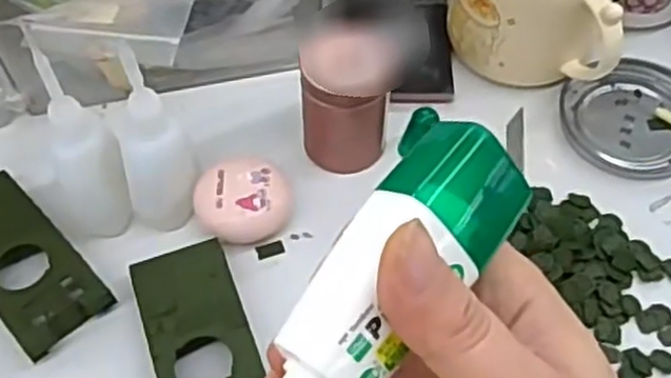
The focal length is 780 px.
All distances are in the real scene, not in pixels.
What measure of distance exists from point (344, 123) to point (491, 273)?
188 millimetres

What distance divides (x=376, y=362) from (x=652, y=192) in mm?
280

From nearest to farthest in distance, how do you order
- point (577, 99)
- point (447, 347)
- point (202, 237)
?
point (447, 347) < point (202, 237) < point (577, 99)

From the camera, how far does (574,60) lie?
17.04 inches

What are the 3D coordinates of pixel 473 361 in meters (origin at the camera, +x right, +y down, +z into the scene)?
(0.031, 0.039, 0.175)

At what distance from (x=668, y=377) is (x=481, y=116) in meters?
0.168

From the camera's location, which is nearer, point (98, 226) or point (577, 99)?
point (98, 226)

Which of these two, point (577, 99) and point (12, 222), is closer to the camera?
point (12, 222)

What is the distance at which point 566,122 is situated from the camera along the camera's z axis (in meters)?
0.438

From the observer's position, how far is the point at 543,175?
0.419m

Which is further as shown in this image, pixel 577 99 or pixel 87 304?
pixel 577 99

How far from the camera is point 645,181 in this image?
0.417m

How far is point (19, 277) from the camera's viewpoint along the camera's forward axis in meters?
0.391

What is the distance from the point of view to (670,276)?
15.05 inches

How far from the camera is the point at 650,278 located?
0.381 m

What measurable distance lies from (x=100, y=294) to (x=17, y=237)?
0.180 feet

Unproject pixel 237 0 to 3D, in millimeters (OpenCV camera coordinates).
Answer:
(-53, -102, 422)

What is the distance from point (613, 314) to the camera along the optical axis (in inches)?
14.49

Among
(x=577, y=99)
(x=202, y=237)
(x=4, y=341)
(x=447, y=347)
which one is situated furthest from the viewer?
(x=577, y=99)

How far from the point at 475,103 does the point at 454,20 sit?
49mm

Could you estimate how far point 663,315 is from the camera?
0.369 m

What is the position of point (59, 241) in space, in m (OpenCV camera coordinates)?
(-0.136, 0.026, 0.382)

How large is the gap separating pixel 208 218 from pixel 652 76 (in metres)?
0.263
